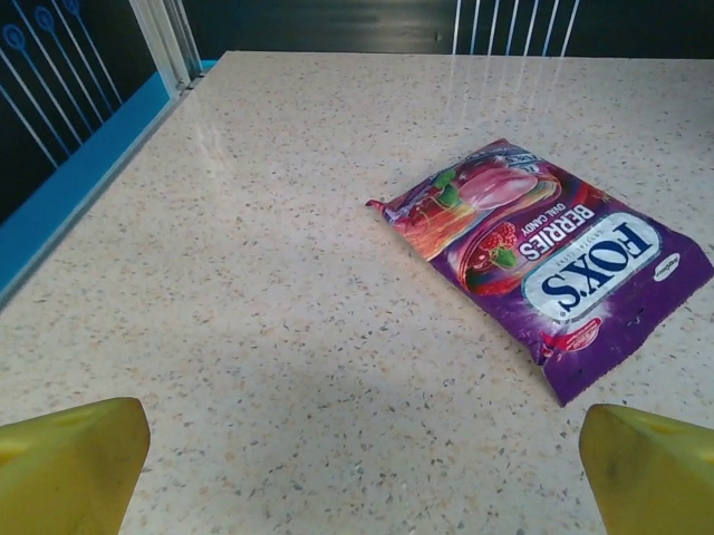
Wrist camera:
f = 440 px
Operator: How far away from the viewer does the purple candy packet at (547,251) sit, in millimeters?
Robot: 238
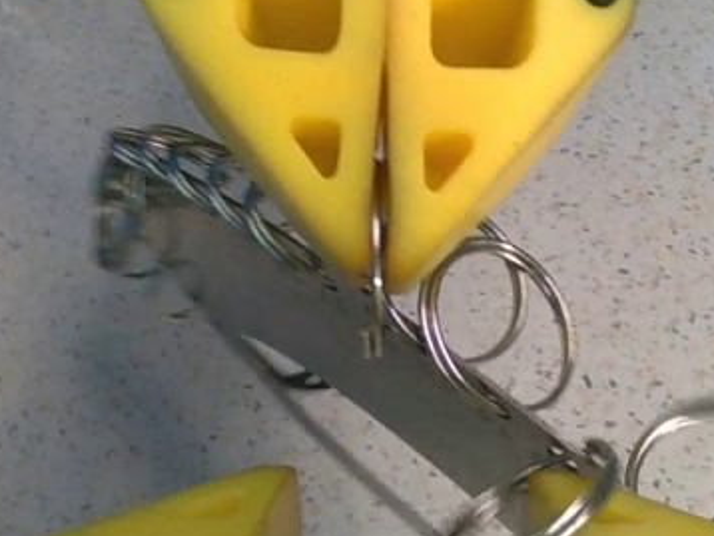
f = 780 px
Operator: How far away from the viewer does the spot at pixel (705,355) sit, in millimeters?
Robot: 277
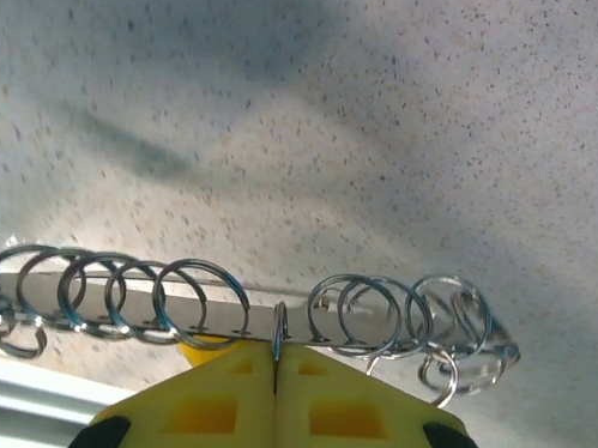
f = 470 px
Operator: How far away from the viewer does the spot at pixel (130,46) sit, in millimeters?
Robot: 224
